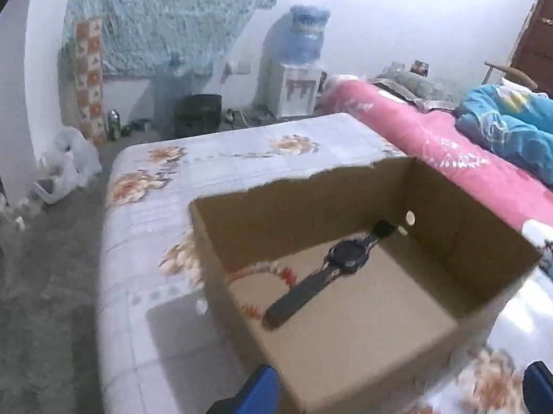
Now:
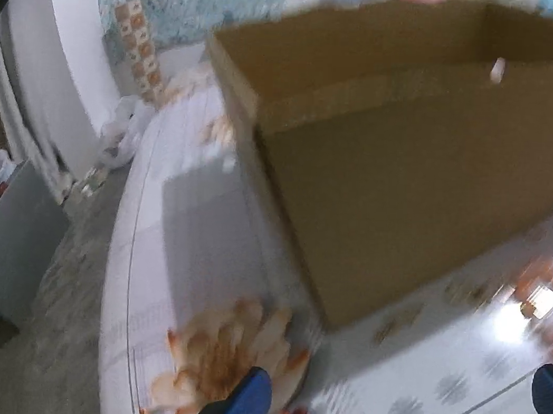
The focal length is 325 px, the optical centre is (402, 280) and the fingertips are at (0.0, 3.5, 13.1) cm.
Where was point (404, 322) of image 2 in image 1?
out of view
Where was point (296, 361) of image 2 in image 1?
out of view
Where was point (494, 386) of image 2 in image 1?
out of view
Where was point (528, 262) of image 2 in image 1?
[414, 404]
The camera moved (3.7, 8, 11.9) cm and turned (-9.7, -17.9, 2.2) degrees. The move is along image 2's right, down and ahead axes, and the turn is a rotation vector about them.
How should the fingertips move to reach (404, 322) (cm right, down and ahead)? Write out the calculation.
Match in image 1: out of view, so can't triangulate
Estimated depth ≈ 16.4 cm
Right of the camera = (x - centre x) × depth / focal length = (404 - 402) × 16.4 / 325 = 0.1 cm
Down from the camera = (y - centre y) × depth / focal length = (322 - 280) × 16.4 / 325 = 2.1 cm
Offset = (right, down, depth) - fingertips = (0.1, 2.1, 16.4) - (0.0, 3.5, 13.1) = (0.1, -1.4, 3.3) cm
Is that point where the fingertips would close? no
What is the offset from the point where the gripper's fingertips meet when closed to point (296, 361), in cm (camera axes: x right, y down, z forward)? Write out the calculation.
Match in image 1: out of view, so can't triangulate
Estimated depth ≈ 15.1 cm
Right of the camera ≈ -5.2 cm
Down from the camera ≈ 4.0 cm
Offset = (right, down, depth) - fingertips = (-5.2, 4.0, 15.1) - (0.0, 3.5, 13.1) = (-5.2, 0.5, 2.0) cm
Is that point where the fingertips would close? no
